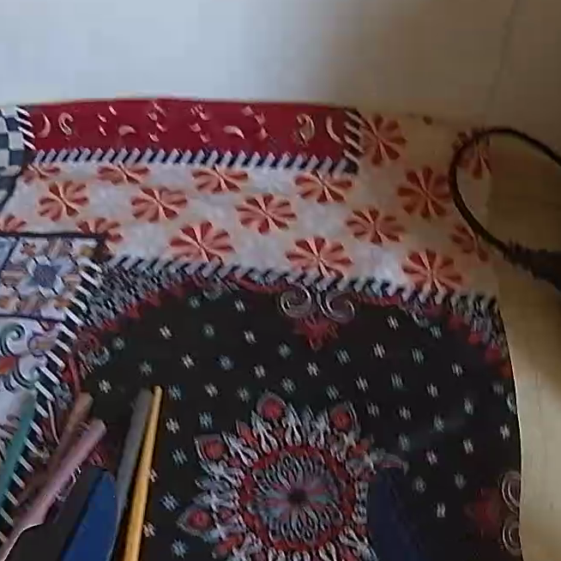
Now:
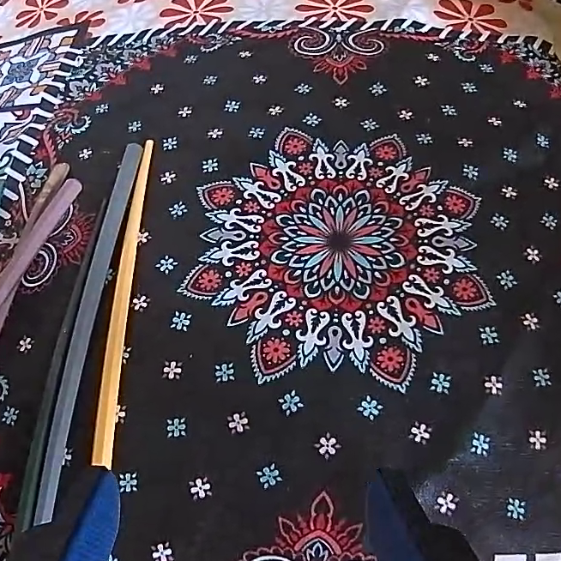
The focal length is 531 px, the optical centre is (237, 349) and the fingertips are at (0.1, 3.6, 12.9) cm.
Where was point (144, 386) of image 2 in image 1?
out of view
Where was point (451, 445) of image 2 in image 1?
out of view
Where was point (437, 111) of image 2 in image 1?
[388, 382]
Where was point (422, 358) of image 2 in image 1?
out of view
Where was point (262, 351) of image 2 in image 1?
out of view
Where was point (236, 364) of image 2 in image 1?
out of view
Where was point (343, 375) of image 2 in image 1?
out of view
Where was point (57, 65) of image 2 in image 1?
[79, 279]
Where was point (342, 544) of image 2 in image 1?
out of view
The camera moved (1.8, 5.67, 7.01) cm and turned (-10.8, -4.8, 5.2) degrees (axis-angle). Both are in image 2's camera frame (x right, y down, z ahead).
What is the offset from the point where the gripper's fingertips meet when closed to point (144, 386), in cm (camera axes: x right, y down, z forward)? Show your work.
Same point in image 1: out of view, so can't triangulate
Depth ≈ 16.7 cm
Right of the camera = (x - centre x) · depth / focal length = (144 - 237) · 16.7 / 531 = -2.9 cm
Down from the camera = (y - centre y) · depth / focal length = (386 - 349) · 16.7 / 531 = 1.2 cm
From the fingertips = (right, down, depth) - fingertips = (-2.9, 1.2, 16.7) - (0.1, 3.6, 12.9) = (-3.0, -2.4, 3.8) cm
Between the fingers? no
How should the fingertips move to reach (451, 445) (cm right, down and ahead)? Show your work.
Same point in image 1: out of view, so can't triangulate
Depth ≈ 14.4 cm
Right of the camera ≈ 6.2 cm
Down from the camera ≈ 2.8 cm
From the fingertips = (right, down, depth) - fingertips = (6.2, 2.8, 14.4) - (0.1, 3.6, 12.9) = (6.1, -0.8, 1.5) cm
Between the fingers? no
